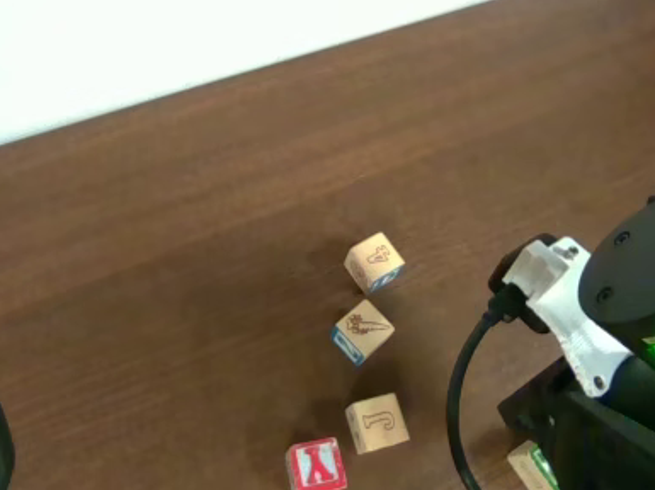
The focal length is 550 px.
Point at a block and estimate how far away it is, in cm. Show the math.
Position in the image: (376, 419)
Edge pixels: (350, 431), (402, 415)
Apparent span = √((402 − 350)² + (431 − 415)²) = 54 px
Actual span ≈ 3.5 cm
Distance = focal length × actual span / apparent span = 550 × 3.5 / 54 = 35.6 cm
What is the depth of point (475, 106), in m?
0.527
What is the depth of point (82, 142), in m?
0.474
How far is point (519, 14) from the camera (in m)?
0.593
